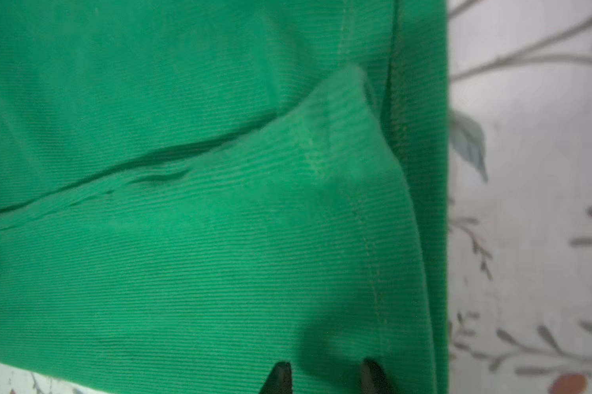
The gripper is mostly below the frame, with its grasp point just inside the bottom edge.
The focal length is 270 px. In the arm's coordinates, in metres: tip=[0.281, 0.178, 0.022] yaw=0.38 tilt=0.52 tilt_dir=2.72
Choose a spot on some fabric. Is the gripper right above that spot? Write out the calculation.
Fabric: pixel (199, 157)
Spot straight below the gripper: (330, 367)
Error right in the image ≈ -0.049 m
Error up in the image ≈ 0.075 m
Image right, in the arm's axes = (cos(yaw), sin(yaw)) = (cos(0.38), sin(0.38)) = (0.929, 0.371)
Image up, in the arm's axes = (-sin(yaw), cos(yaw)) = (-0.371, 0.929)
Move = error right * image right + error up * image up = -0.049 * (0.929, 0.371) + 0.075 * (-0.371, 0.929) = (-0.073, 0.051) m
New position = tip + move = (0.281, 0.178) + (-0.073, 0.051) = (0.208, 0.229) m
Distance to move = sqrt((-0.073)^2 + 0.051^2) = 0.089 m
Lined up (within 0.02 m)? 0.089 >= 0.02, so no
